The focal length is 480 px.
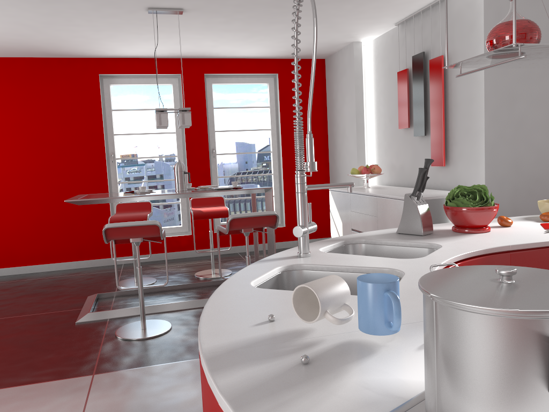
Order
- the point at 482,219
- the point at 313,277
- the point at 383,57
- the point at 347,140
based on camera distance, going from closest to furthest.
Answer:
1. the point at 313,277
2. the point at 482,219
3. the point at 383,57
4. the point at 347,140

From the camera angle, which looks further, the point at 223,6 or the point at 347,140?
the point at 347,140

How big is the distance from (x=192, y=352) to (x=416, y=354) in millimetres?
2536

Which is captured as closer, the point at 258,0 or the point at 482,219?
the point at 482,219

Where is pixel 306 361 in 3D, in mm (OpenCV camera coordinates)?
(56, 269, 820)

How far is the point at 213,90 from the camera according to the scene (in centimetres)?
638

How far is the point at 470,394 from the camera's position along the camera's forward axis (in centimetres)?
48

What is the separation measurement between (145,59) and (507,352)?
6186 mm

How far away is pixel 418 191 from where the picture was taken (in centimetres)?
206

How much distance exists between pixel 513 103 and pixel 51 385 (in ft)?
11.4

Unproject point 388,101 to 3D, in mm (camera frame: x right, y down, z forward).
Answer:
(1296, -1192, 5409)

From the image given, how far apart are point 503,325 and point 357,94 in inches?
219

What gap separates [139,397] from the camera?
256 cm

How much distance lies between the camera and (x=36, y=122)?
5.75 m

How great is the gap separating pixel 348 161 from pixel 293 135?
3.06 feet

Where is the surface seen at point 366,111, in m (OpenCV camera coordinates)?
(1.16, -1.18, 5.95)

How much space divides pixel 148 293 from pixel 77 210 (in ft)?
6.42

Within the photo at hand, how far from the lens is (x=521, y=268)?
1.96ft

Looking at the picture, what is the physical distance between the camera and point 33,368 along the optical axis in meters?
3.01

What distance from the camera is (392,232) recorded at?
2183mm

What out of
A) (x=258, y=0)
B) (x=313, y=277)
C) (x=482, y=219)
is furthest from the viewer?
(x=258, y=0)

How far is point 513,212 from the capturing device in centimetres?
337

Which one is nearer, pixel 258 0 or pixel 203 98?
pixel 258 0
